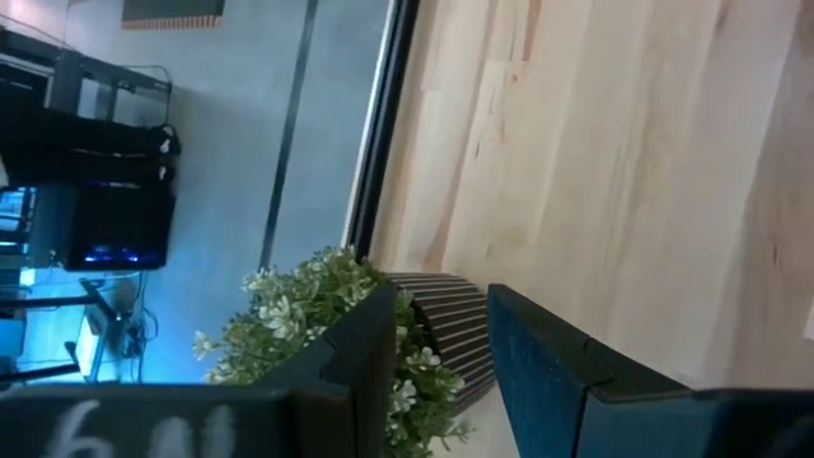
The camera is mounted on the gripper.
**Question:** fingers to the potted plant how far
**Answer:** 15.1 cm

